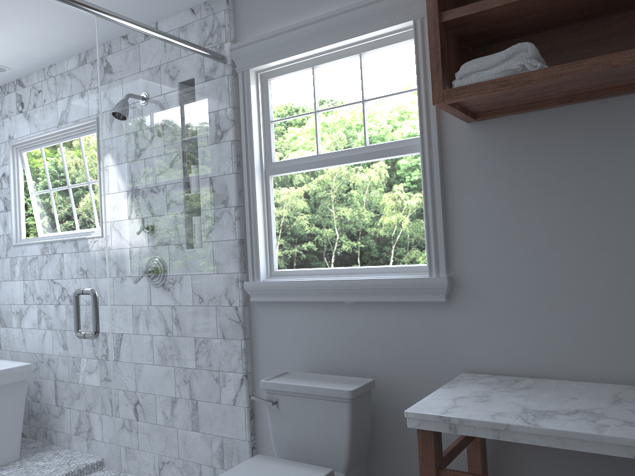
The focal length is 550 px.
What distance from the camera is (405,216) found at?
14.5 metres

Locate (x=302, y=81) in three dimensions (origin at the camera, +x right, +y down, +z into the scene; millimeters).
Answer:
(-440, -4538, 15939)

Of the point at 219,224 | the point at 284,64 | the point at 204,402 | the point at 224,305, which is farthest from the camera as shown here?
the point at 219,224

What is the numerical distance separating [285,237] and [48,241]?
9.92m

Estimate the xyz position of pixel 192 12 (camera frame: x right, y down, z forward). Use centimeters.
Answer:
(-64, -116, 283)

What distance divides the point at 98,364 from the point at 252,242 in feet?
9.38

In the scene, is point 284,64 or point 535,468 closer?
point 535,468

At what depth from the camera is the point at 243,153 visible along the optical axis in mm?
2664

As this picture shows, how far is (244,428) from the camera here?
8.70 ft

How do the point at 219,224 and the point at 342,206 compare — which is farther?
the point at 342,206

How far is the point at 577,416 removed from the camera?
58.9 inches

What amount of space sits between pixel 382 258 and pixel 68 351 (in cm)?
1041

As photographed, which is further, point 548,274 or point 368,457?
point 368,457

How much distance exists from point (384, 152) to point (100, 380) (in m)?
3.59

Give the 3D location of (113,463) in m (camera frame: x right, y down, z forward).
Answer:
(-1.68, 1.86, 4.54)

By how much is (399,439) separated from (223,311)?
10.8 feet

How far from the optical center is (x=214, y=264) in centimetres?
547

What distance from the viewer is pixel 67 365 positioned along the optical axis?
15.8 ft

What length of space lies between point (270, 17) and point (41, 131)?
422 centimetres

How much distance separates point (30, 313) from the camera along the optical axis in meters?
5.09

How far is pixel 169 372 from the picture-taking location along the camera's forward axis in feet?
15.8

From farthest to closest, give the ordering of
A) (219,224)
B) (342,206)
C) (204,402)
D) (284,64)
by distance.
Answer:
(342,206) > (219,224) > (204,402) > (284,64)

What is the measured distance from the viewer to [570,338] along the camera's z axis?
1.89 m
